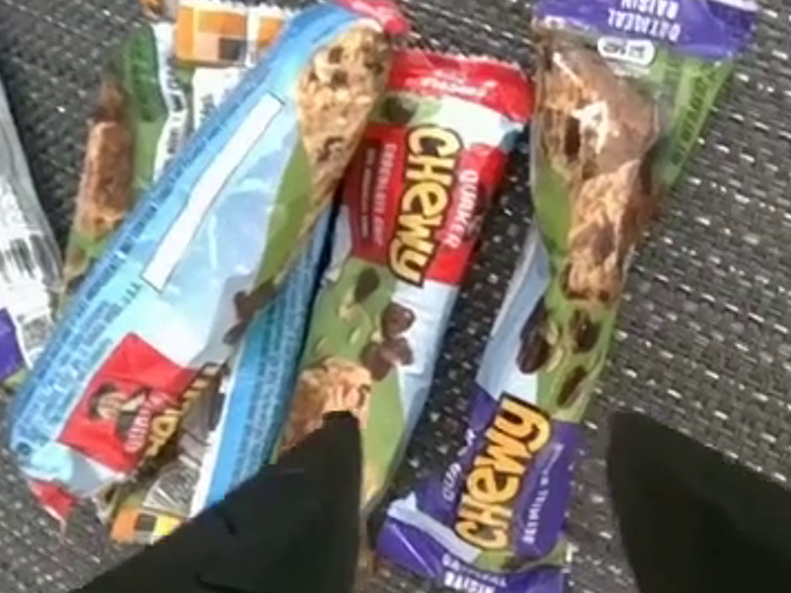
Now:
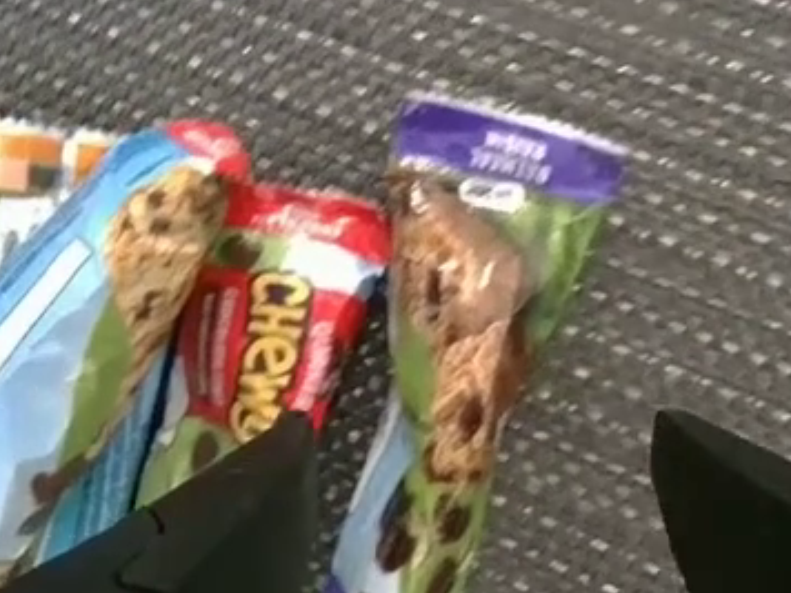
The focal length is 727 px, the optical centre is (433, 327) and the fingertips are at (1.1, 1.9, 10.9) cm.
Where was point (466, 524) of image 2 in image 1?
[596, 338]
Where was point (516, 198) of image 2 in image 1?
[649, 54]
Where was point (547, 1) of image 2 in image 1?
out of view
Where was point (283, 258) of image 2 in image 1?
[435, 115]
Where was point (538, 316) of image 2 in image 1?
[665, 160]
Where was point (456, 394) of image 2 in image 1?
[591, 223]
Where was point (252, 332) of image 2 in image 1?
[409, 179]
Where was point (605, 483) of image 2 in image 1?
[719, 320]
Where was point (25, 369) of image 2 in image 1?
[233, 199]
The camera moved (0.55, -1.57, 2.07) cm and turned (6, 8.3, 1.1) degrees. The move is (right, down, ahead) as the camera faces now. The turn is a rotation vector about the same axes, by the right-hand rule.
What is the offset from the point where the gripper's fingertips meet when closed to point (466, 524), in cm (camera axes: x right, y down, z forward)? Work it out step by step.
Same point in image 1: (596, 338)
Lens distortion: small
Corrected for the turn = (596, 338) rotated by (-6, -8.3, -1.1) degrees = (490, 412)
Disparity in y = 412 − 524 = -112 px
Pixels from centre = 412 − 327 = 85 px
Depth = (focal length × move down − pixels from centre × move ahead) / disparity = (727 × (-1.57) − 85 × 2.07) / (-112) = (-1141.39 − 175.95) / (-112) = -1317.34 / (-112) = 11.8 cm
Right of the camera = (x − centre x) × depth / focal length = (466 − 433) × 11.8 / 727 = 0.5 cm
Down from the camera = (y − centre y) × depth / focal length = (524 − 327) × 11.8 / 727 = 3.2 cm
From the fingertips = (right, down, depth) − fingertips = (0.5, 3.2, 11.8) − (1.1, 1.9, 10.9) = (-0.6, 1.3, 0.9) cm
Between the fingers? maybe
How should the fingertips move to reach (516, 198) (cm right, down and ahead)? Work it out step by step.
Same point in image 1: (649, 54)
Lens distortion: small
Corrected for the turn = (649, 54) rotated by (-6, -8.3, -1.1) degrees = (529, 142)
Disparity in y = 142 − 198 = -56 px
Pixels from centre = 142 − 327 = -185 px
Depth = (focal length × move down − pixels from centre × move ahead) / disparity = (727 × (-1.57) − (-185) × 2.07) / (-56) = (-1141.39 − (-382.95)) / (-56) = -758.44 / (-56) = 13.5 cm
Right of the camera = (x − centre x) × depth / focal length = (516 − 433) × 13.5 / 727 = 1.5 cm
Down from the camera = (y − centre y) × depth / focal length = (198 − 327) × 13.5 / 727 = -2.4 cm
From the fingertips = (right, down, depth) − fingertips = (1.5, -2.4, 13.5) − (1.1, 1.9, 10.9) = (0.4, -4.3, 2.6) cm
Between the fingers? no
